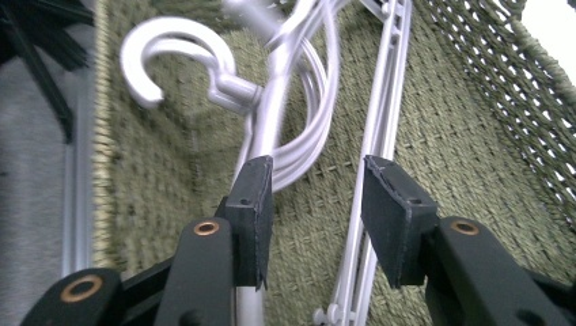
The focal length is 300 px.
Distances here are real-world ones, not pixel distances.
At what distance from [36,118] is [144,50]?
45.16 inches

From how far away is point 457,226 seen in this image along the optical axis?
0.227ft

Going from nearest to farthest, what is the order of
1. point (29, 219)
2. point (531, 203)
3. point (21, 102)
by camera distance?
point (531, 203) < point (29, 219) < point (21, 102)

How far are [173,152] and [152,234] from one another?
0.078 metres

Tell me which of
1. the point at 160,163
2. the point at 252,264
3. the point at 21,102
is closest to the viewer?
the point at 252,264

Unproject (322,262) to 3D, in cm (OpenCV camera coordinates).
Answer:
(2.6, 7.2, 21.0)

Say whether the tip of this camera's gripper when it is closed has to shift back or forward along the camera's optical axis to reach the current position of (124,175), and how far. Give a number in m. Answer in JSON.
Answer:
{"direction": "forward", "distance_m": 0.030}

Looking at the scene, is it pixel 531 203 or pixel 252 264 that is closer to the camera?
pixel 252 264

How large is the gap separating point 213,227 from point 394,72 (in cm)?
23.7

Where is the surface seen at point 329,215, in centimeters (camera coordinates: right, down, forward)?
(3.2, 4.0, 22.2)

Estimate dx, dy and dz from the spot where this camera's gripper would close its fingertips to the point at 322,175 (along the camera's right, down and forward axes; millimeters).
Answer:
(18, 4, 123)

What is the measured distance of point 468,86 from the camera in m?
0.250

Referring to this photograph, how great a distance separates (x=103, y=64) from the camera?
5.99 inches

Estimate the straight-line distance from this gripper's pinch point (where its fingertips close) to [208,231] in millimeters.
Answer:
51

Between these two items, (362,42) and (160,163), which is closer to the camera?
(160,163)

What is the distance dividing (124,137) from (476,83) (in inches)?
10.45

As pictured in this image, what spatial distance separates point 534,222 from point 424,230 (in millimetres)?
195

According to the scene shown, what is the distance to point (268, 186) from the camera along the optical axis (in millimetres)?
90

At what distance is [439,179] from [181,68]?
0.254 m

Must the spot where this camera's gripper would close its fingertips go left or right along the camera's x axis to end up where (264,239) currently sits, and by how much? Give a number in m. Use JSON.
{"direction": "left", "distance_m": 0.017}

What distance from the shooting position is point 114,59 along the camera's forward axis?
164mm

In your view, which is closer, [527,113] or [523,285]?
[523,285]

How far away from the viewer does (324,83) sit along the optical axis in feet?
0.705

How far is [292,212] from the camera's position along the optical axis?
0.742 feet

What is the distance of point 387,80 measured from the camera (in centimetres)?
25.9

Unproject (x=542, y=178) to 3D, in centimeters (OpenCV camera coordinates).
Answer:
(18.2, 1.2, 20.7)

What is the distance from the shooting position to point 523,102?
202 millimetres
